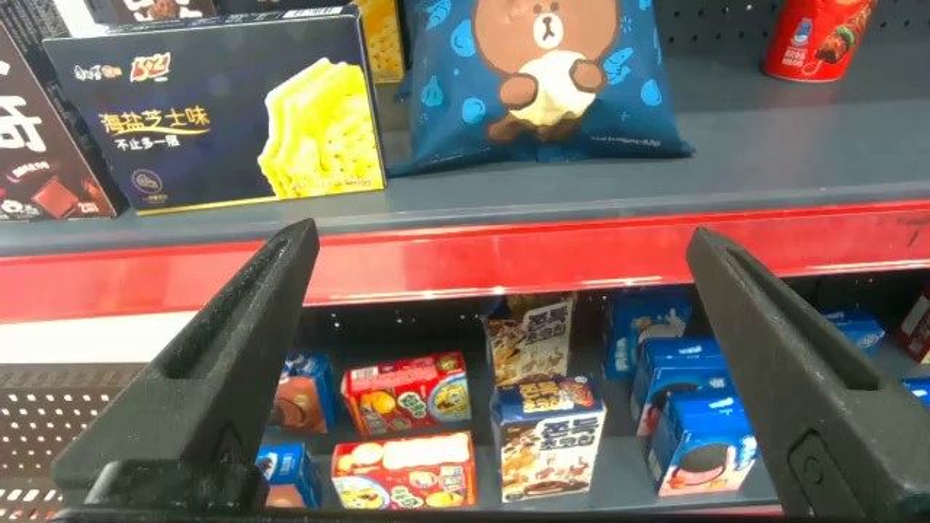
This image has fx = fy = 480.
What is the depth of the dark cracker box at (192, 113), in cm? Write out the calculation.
True size ≈ 15.7 cm
Endpoints: (87, 124), (372, 95)
Apparent size = √((372 - 87)² + (124 - 95)²) = 286 px
Distance = focal length × true size / apparent size = 480 × 15.7 / 286 = 26.3 cm
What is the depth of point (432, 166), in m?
0.295
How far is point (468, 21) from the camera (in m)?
0.264
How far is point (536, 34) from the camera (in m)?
0.256
